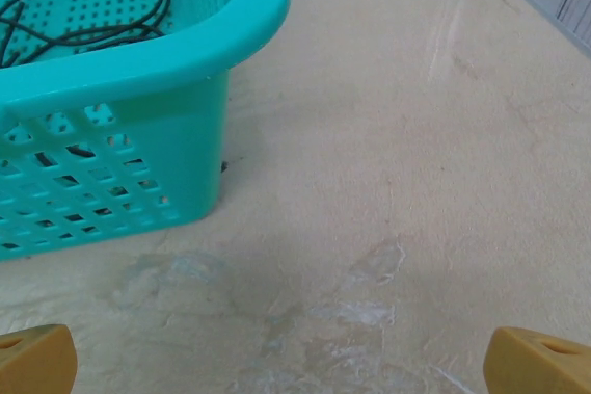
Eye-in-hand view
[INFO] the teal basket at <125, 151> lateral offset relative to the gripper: 0.047m to the left.
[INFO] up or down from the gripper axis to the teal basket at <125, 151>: Up.
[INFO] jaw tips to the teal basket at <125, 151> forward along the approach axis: 0.047m.
